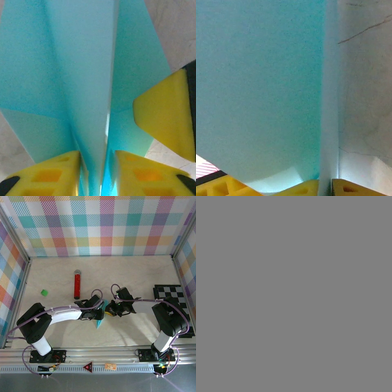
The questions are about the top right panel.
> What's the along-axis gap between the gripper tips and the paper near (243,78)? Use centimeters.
1.6
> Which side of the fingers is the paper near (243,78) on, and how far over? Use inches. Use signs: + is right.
-1.3
